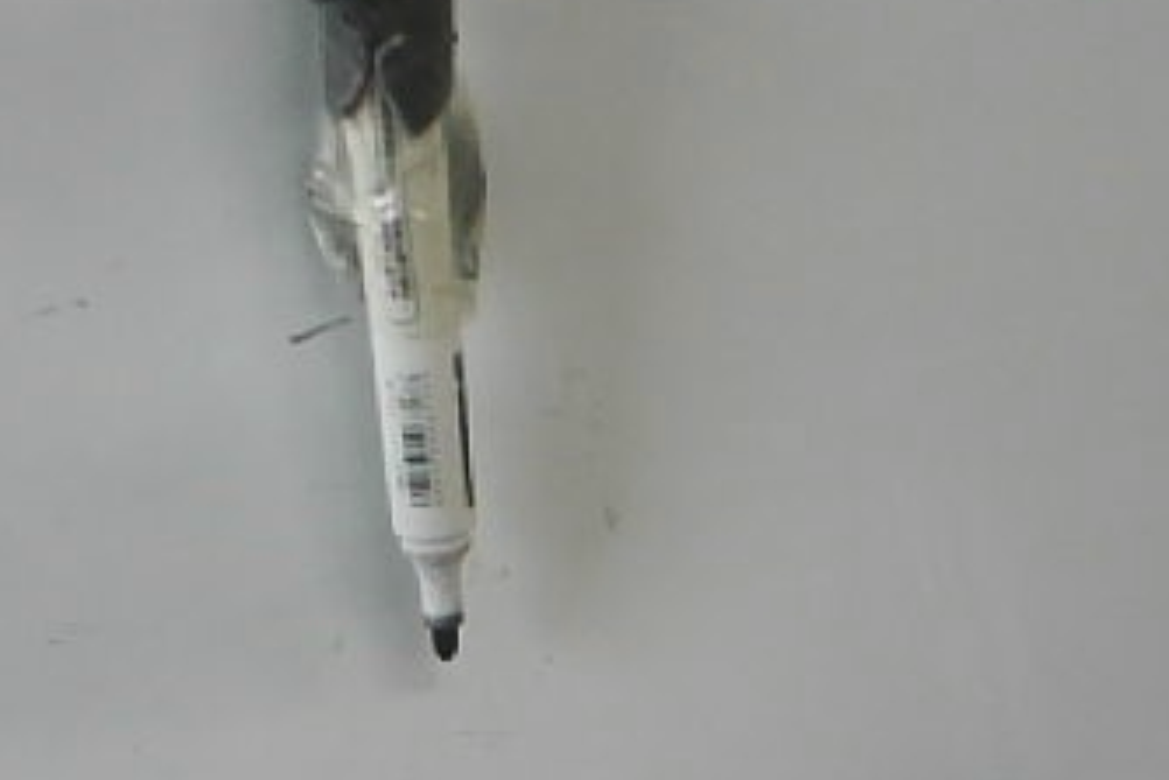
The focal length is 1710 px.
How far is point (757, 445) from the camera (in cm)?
31.3
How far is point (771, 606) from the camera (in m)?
0.324
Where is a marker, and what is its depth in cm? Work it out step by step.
Location: (393, 187)
Opposite edges: (323, 248), (477, 248)
Size in pixels = 477 - 323 = 154 px
Physical size ≈ 2.5 cm
Depth = focal length × physical size / size in pixels = 1710 × 2.5 / 154 = 27.8 cm
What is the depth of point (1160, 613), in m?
0.329
